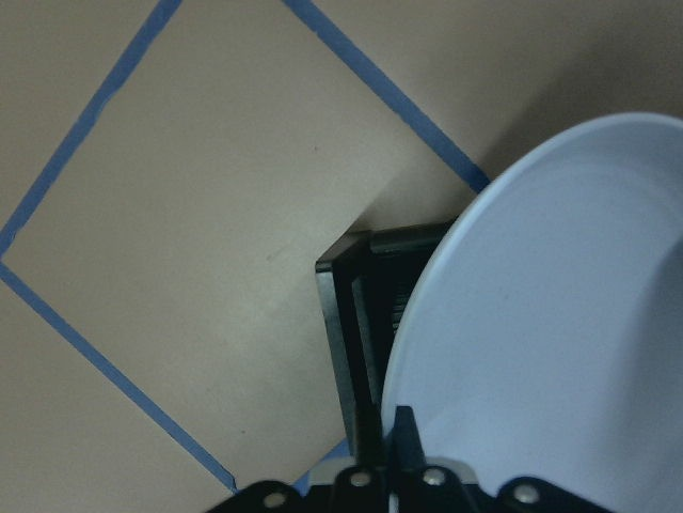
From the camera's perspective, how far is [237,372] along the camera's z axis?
29.8 centimetres

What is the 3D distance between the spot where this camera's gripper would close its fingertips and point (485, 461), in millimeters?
69

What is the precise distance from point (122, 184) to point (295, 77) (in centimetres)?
11.7

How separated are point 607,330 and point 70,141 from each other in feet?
0.967

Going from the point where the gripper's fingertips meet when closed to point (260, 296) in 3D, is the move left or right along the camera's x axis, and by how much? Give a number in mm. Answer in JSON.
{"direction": "left", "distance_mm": 60}

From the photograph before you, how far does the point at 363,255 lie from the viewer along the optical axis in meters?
0.233

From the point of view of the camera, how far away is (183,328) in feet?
0.974

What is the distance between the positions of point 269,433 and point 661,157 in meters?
0.250

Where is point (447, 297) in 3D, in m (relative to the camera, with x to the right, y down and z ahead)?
(0.038, 0.014, 0.183)

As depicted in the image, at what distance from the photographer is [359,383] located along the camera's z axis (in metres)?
0.206

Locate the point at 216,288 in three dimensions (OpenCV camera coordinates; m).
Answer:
(-0.074, 0.017, 0.288)

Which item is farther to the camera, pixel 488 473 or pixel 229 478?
pixel 229 478

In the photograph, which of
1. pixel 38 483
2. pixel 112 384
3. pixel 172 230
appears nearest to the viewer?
pixel 172 230

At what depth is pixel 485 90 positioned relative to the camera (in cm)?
24.2

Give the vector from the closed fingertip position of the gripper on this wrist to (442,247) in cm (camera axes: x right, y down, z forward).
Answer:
(2.0, -6.1, 0.1)

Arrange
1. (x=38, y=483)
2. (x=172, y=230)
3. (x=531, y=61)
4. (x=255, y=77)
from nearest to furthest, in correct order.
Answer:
(x=531, y=61), (x=255, y=77), (x=172, y=230), (x=38, y=483)

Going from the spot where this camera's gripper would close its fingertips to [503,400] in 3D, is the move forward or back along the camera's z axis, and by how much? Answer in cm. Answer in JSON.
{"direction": "forward", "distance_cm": 4.6}

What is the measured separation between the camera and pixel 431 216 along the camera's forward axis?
0.259 meters

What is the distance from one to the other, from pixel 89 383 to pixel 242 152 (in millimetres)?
182

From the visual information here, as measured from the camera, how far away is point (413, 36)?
0.242 m

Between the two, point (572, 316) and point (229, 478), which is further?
point (229, 478)

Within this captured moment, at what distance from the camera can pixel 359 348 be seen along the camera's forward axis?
0.209 metres

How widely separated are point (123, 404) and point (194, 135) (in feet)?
0.582

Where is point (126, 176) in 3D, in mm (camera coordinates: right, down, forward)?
(-124, -46, 281)

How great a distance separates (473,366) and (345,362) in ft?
0.168

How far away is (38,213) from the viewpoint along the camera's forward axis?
295 millimetres

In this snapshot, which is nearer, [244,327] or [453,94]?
[453,94]
